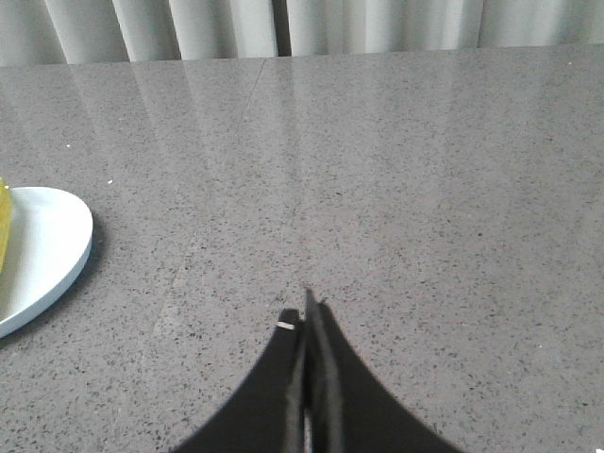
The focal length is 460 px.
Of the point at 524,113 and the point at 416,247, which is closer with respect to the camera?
the point at 416,247

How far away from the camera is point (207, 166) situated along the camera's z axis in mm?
484

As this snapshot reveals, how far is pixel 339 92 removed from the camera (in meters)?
0.600

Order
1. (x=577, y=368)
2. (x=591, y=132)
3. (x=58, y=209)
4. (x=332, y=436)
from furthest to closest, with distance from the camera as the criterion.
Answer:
(x=591, y=132) → (x=58, y=209) → (x=577, y=368) → (x=332, y=436)

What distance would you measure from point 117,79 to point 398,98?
0.410m

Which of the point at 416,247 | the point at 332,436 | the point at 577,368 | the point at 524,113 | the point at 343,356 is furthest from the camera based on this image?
the point at 524,113

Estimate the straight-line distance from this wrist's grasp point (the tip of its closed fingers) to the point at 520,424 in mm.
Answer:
197

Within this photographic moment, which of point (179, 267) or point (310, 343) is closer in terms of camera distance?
point (310, 343)

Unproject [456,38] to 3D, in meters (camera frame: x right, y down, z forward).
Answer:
(0.227, -0.256, 0.676)

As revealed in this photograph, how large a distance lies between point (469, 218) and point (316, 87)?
1.020 ft

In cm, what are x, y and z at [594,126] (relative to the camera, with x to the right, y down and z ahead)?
(30.6, -9.2, 48.6)

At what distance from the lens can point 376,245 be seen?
371 mm

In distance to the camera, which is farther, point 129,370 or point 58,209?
point 58,209

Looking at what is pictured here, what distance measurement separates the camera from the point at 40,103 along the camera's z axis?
0.644 m

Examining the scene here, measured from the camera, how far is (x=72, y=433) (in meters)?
0.268

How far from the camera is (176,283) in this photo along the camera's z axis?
354 millimetres

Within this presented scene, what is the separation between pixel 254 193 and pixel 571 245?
0.874 ft

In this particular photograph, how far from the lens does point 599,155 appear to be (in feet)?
1.462

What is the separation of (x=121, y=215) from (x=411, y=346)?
28.2 cm

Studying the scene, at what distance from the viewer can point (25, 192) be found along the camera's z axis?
441 millimetres

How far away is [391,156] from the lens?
0.472 m

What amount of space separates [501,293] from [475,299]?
0.020 metres

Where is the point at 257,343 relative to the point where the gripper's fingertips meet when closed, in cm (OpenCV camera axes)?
(-3.1, 5.2, 19.0)

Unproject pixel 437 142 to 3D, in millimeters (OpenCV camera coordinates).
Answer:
(144, -77, 487)

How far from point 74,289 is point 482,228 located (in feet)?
1.065

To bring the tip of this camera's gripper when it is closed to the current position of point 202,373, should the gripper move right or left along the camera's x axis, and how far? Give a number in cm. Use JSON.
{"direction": "left", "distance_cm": 6.3}

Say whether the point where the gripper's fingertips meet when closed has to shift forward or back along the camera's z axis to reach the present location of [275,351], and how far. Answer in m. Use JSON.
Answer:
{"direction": "back", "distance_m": 0.026}
